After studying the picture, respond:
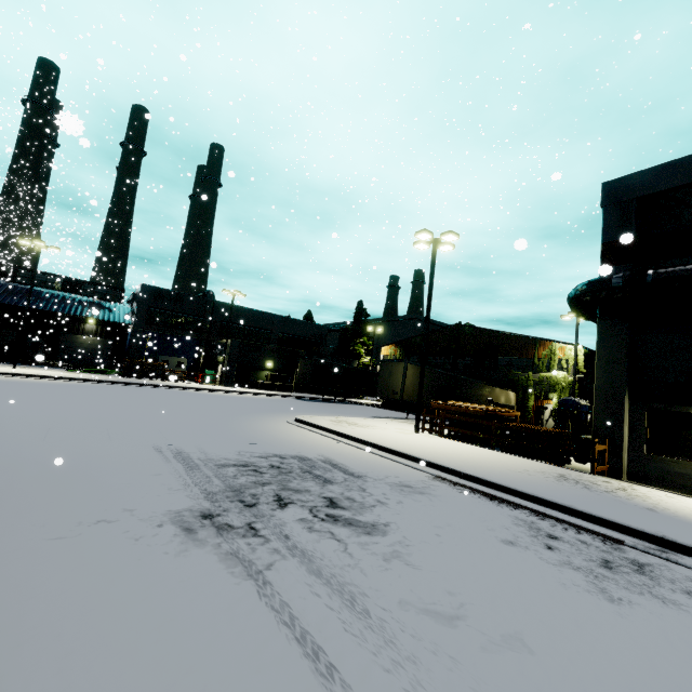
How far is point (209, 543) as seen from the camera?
459 centimetres

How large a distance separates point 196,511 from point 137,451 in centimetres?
422

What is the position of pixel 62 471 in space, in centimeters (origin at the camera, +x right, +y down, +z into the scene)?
(-542, 241, 661)

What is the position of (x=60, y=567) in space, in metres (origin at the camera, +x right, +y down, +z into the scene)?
(-3.07, 2.38, 3.72)

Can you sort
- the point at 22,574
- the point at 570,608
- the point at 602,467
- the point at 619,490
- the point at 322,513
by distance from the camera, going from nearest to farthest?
the point at 22,574
the point at 570,608
the point at 322,513
the point at 619,490
the point at 602,467

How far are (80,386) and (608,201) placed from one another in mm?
29379

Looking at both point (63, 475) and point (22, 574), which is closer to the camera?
point (22, 574)

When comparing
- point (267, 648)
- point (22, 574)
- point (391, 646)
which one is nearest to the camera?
point (267, 648)

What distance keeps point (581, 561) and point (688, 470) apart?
28.1 feet

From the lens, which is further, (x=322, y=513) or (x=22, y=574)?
(x=322, y=513)

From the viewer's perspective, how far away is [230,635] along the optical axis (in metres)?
3.07

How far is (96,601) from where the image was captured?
327 cm

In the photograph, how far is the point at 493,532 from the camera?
6160 mm

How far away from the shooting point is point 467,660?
3107 mm

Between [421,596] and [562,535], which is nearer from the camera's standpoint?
[421,596]

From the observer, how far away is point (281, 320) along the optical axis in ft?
158

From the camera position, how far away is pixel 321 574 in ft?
13.8

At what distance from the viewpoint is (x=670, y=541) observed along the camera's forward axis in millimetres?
6137

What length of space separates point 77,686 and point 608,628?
5006mm

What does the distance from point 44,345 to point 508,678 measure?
47.3m

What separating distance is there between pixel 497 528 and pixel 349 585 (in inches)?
146

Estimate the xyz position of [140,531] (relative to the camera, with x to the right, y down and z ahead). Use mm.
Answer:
(-2791, 2512, 4688)

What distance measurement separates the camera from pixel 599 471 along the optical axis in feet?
39.9
